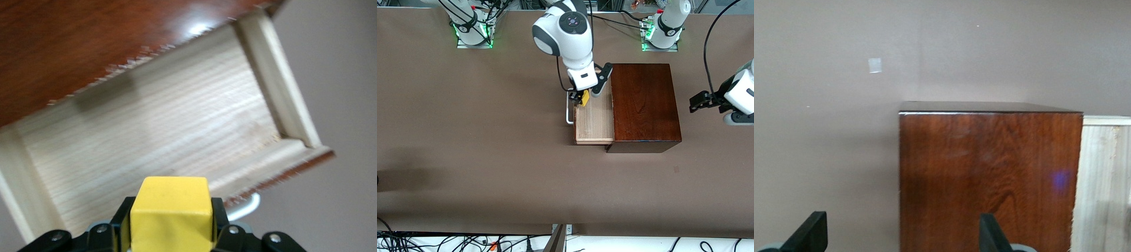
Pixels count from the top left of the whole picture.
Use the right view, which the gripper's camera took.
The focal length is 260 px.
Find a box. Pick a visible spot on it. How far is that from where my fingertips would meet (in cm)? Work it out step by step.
Where the fingertips would meet: pixel (903, 219), depth ≈ 16.4 cm
Box: pixel (985, 186), depth ≈ 36.0 cm
Forward = object depth - fingertip depth = 36.0 - 16.4 = 19.6 cm
Right of the fingertips ≈ 10.2 cm
Down from the fingertips ≈ 2.8 cm
Straight-line distance = sqrt(forward^2 + right^2 + down^2) = sqrt(19.6^2 + 10.2^2 + 2.8^2) = 22.3 cm
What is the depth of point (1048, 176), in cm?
36.3
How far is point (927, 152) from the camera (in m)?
0.350
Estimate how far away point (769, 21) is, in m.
0.515
